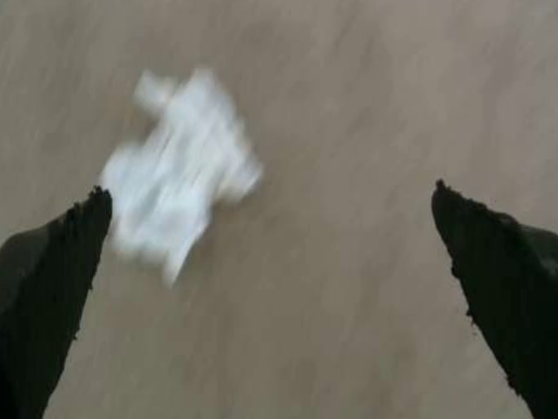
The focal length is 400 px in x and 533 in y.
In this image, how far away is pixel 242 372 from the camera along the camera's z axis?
278 mm

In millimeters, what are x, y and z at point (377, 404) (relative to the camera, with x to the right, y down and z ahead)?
(68, 102, 284)

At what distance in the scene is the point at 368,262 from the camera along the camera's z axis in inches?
11.99

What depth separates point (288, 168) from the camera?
0.314 meters

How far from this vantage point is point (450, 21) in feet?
1.175

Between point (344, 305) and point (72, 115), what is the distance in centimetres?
24.0

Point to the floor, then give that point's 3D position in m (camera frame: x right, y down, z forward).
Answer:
[380,34], at (0.087, -0.113, 0.348)

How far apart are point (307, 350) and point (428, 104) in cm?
18.1

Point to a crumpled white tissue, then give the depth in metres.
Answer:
(181, 171), 0.283 metres

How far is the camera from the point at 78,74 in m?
0.313

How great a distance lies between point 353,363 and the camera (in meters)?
0.288

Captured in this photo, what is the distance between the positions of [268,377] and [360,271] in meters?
0.090

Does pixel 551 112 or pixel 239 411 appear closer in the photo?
pixel 239 411

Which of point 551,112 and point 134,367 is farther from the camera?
point 551,112

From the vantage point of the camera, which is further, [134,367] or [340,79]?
[340,79]

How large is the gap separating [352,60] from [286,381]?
0.662 feet

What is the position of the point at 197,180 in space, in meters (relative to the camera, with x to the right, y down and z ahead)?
(-0.059, -0.016, 0.281)

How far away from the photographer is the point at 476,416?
289mm

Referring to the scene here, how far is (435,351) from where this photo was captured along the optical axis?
296mm
